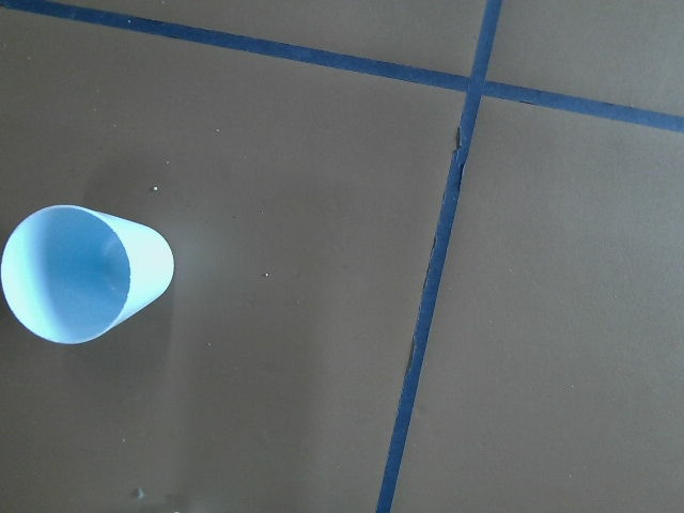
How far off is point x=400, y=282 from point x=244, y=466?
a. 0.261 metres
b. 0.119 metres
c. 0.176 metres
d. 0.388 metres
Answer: c
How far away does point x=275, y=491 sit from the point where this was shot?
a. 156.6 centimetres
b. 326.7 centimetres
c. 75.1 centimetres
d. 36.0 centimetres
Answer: d
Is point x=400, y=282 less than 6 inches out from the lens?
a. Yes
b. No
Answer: b
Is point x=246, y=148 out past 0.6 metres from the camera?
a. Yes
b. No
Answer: b
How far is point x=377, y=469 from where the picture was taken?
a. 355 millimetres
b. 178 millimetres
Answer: a
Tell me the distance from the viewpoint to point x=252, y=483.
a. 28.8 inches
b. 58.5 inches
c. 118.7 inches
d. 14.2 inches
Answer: d
